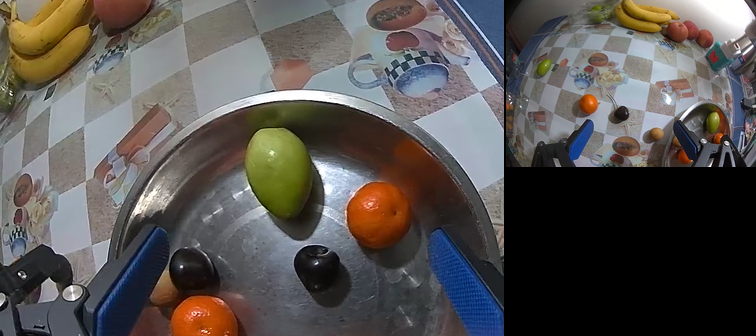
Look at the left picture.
What's the grasp width for the green fruit at x=279, y=178?

0.038m.

How far from the camera would you say the steel bowl at x=395, y=120 is?

0.165m.

From the steel bowl at x=395, y=120, how far is the green fruit at x=279, y=178?

0.072m.

